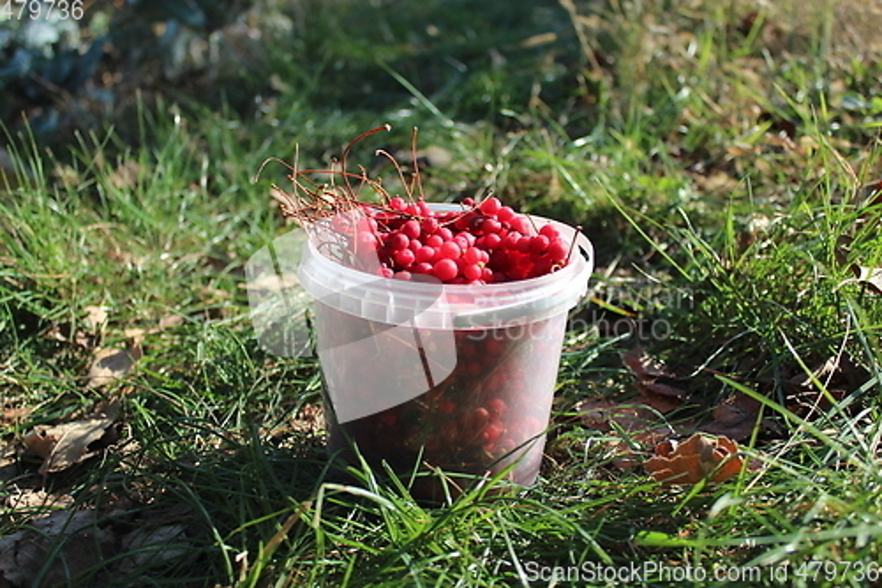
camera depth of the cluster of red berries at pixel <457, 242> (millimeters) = 581
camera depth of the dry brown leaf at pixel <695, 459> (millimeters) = 577
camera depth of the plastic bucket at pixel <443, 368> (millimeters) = 565
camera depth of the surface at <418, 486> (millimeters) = 597
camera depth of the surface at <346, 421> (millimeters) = 595
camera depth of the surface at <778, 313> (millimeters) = 676
